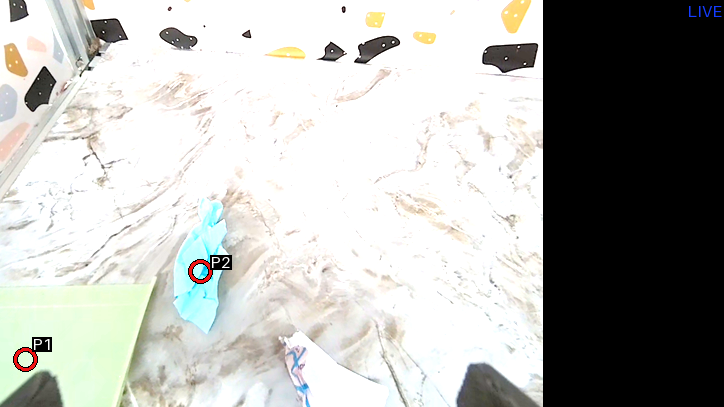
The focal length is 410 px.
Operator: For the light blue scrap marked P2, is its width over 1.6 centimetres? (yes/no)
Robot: Yes.
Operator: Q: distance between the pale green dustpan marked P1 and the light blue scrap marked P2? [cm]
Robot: The real-world distance between the pale green dustpan marked P1 and the light blue scrap marked P2 is approximately 12.7 centimetres.
